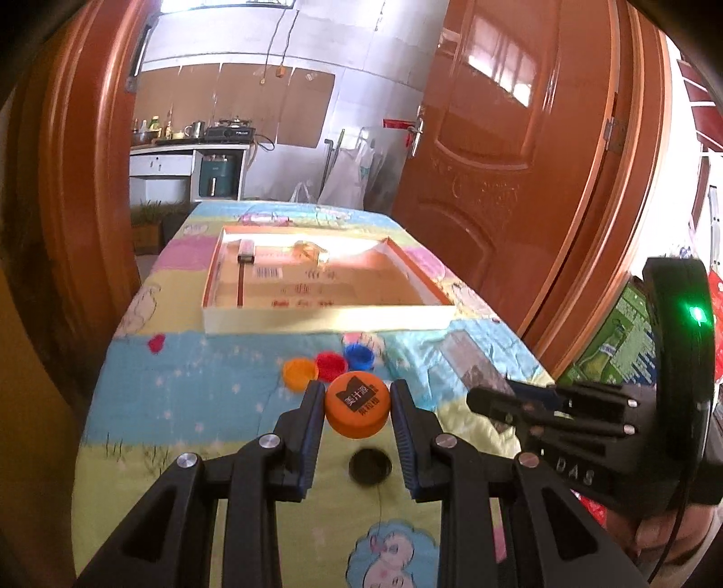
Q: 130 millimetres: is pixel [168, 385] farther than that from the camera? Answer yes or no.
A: yes
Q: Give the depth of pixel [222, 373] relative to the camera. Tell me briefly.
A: Estimated at 218 millimetres.
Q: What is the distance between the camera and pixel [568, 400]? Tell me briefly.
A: Around 138 millimetres.
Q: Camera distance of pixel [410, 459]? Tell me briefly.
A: That's 76 millimetres.
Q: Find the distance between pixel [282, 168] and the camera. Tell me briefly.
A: Roughly 1856 millimetres.
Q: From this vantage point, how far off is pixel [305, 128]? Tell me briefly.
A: Approximately 1757 millimetres.
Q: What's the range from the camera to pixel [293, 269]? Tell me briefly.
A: Roughly 374 millimetres.
